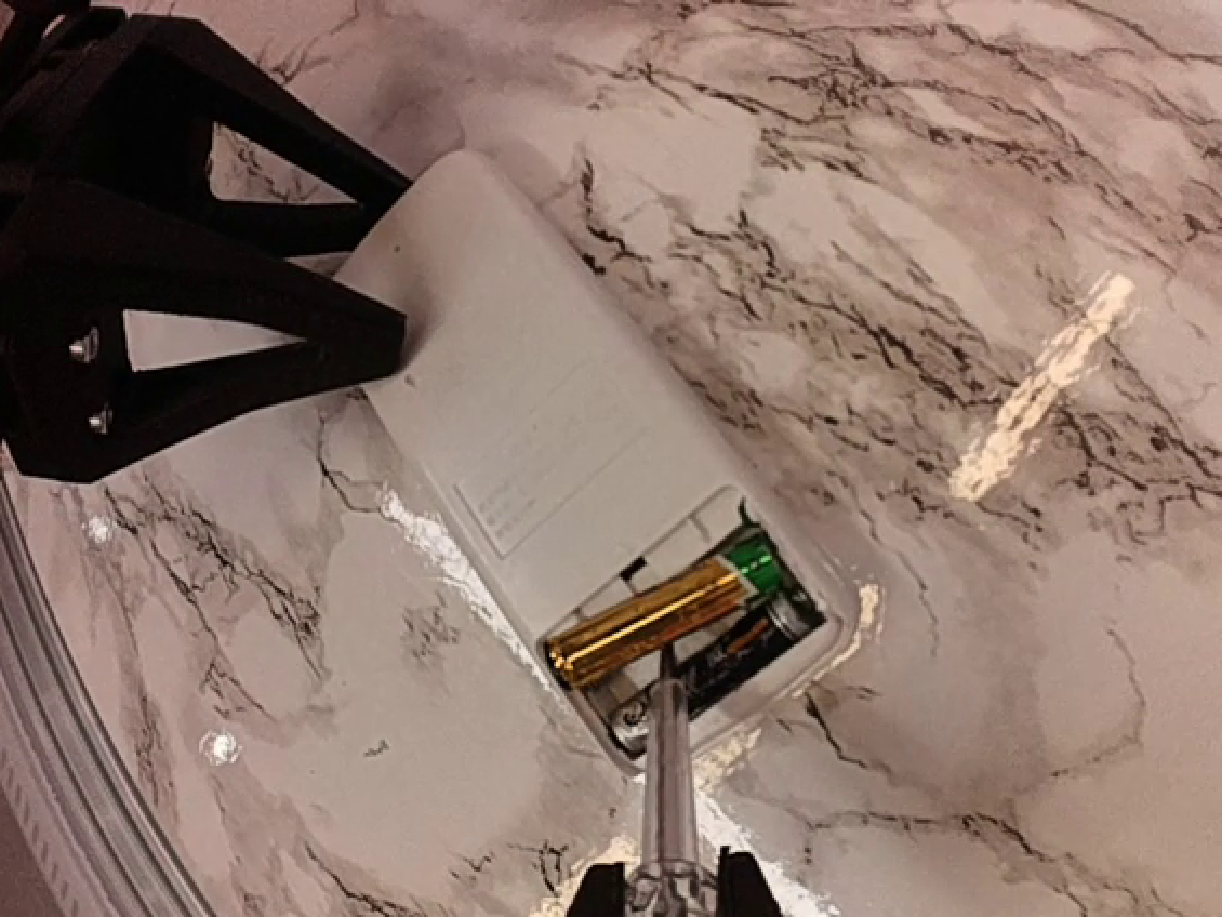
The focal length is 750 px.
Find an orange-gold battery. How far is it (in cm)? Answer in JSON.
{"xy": [742, 574], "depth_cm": 12.4}
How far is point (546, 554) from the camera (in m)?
0.134
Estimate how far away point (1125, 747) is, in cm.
11.2
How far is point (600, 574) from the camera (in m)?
0.131
